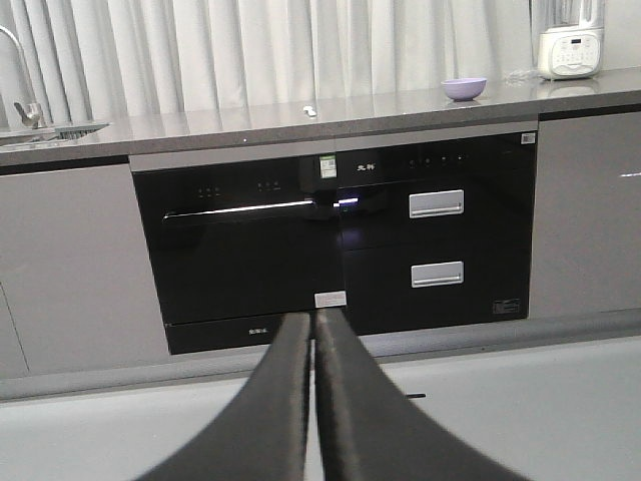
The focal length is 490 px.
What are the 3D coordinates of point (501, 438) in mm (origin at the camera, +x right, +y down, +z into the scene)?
(502, 576, 1302)

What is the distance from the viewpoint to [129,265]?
4.924ft

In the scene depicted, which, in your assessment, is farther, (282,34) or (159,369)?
(282,34)

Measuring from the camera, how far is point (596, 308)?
1.64m

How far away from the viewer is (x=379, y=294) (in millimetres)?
1583

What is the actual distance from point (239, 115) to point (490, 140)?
0.81 meters

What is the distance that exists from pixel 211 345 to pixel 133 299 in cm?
28.9

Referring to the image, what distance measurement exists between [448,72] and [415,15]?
25.7 cm

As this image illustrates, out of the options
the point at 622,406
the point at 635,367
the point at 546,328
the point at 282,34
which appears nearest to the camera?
the point at 622,406

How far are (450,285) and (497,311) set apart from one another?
0.19 metres

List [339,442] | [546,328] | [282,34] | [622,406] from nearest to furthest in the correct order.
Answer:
[339,442]
[622,406]
[546,328]
[282,34]

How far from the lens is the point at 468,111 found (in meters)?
1.39

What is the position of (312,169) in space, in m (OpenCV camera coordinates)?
(0.012, -0.140, 1.438)

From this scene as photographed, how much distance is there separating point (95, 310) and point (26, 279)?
0.713 ft

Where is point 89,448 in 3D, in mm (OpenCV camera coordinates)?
(-621, 654, 1415)

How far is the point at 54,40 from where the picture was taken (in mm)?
1890

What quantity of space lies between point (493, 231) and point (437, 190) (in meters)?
0.23

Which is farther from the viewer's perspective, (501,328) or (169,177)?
(501,328)

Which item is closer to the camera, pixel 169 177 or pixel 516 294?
pixel 169 177

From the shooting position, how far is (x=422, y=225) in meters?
1.51

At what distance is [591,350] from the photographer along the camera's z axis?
1.62m

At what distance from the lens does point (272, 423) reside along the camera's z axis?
72mm

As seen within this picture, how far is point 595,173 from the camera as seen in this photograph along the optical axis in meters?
1.48
